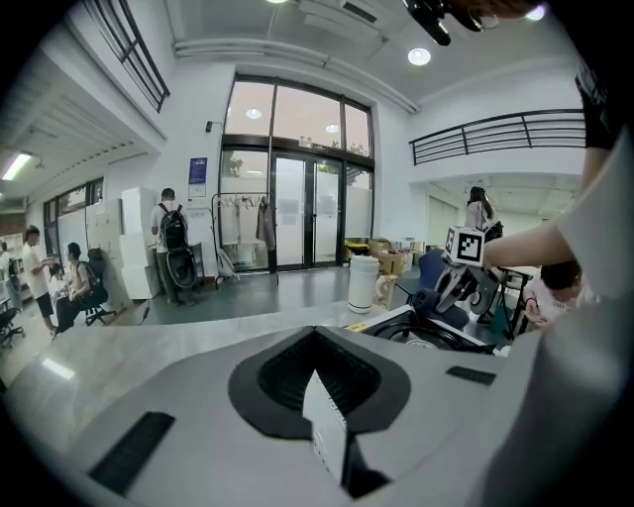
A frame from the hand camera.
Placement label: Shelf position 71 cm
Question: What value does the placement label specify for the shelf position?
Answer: 71 cm

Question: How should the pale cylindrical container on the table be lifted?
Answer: Grip its sides and keep it upright.

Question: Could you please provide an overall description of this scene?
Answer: The photo shows a bright, white-walled indoor space with a high ceiling, tall glazed doors and upper-level railings. Several people are present, some of them on the left side near office chairs. A light-coloured tabletop with various items on it lies in front of the camera, and an arm extends in from the right.

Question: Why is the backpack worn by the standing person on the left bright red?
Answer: It is not red; it is black.

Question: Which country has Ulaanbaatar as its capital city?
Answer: Ulaanbaatar is the capital city of Mongolia.

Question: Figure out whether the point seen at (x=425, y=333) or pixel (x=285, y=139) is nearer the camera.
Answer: the point seen at (x=425, y=333)

